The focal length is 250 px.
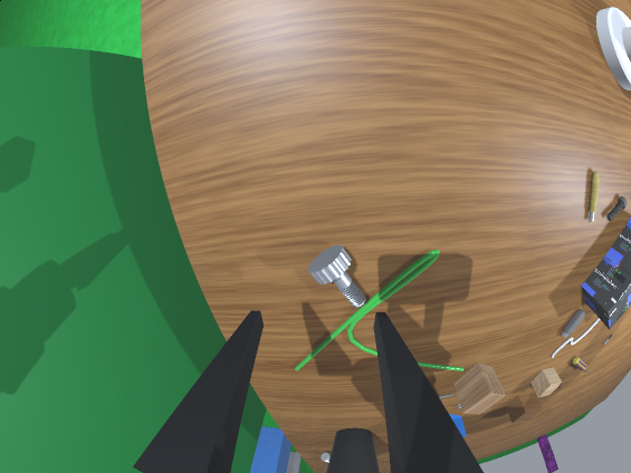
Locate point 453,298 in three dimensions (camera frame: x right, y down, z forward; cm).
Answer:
(12.0, 5.3, 19.0)

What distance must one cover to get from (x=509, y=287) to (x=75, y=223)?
1.718 feet

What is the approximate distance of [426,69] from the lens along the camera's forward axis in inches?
4.93

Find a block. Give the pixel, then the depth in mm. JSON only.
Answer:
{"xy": [478, 389], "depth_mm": 199}

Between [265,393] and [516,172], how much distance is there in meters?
0.360

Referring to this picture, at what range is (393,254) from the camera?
0.591ft

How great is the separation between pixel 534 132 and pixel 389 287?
0.559 feet

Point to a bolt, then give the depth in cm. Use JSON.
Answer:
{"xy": [332, 269], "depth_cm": 15.9}

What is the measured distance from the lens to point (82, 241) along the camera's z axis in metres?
0.250

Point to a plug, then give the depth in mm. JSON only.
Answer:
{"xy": [593, 195], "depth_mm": 125}

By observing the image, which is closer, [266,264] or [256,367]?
[266,264]

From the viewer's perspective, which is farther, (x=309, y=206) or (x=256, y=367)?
(x=256, y=367)

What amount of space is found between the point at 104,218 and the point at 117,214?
3.0 centimetres

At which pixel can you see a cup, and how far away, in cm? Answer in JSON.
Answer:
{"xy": [353, 461], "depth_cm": 24.6}

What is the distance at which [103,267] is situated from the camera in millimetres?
286

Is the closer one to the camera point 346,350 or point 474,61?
point 474,61

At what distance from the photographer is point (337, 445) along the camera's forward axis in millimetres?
283

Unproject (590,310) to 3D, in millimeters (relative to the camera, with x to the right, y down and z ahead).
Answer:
(366, 94, 179)

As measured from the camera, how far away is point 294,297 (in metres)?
0.206

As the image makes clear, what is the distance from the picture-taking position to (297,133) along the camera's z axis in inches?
6.02

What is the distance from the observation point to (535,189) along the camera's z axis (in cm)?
14.3
